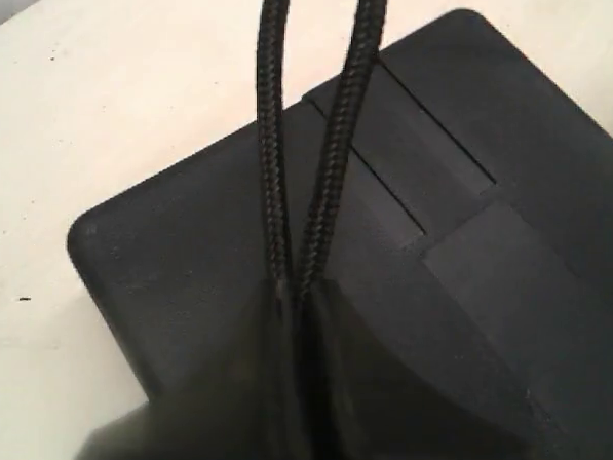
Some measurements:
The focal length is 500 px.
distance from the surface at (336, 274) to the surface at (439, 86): 0.104 meters.
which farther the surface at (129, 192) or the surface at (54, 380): The surface at (54, 380).
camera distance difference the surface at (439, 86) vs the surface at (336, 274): 0.039 meters.
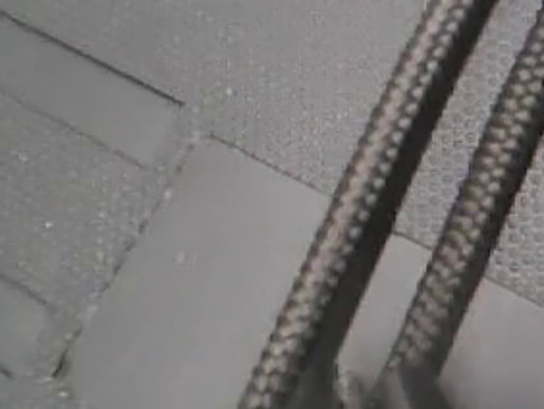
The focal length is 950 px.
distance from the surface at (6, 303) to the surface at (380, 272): 0.062 meters.
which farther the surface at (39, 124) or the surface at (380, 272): The surface at (39, 124).
